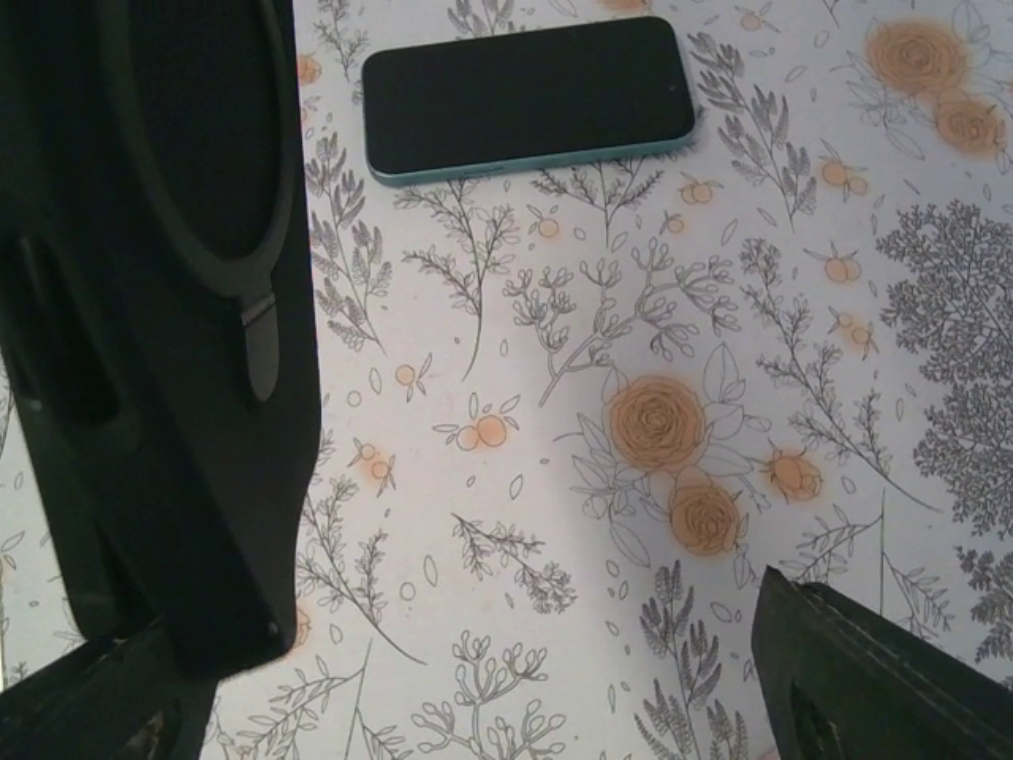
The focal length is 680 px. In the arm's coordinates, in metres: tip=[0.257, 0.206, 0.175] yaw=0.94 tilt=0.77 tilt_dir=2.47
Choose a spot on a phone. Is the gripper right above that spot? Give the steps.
Phone: pixel (559, 95)
Going straight down, the gripper lands at: (489, 622)
Gap right in the image ≈ 0.031 m
Gap up in the image ≈ 0.225 m
Image right, in the arm's axes = (cos(yaw), sin(yaw)) = (cos(0.94), sin(0.94)) = (0.590, 0.808)
Image up, in the arm's axes = (-sin(yaw), cos(yaw)) = (-0.808, 0.590)
Move = gap right · image right + gap up · image up = 0.031 · (0.590, 0.808) + 0.225 · (-0.808, 0.590) = (-0.164, 0.158) m
Goal = tip + move = (0.257, 0.206) + (-0.164, 0.158) = (0.093, 0.364) m
Distance to move = √((-0.164)² + 0.158²) = 0.228 m
Lined up (within 0.02 m)? 0.228 ≥ 0.02, so no
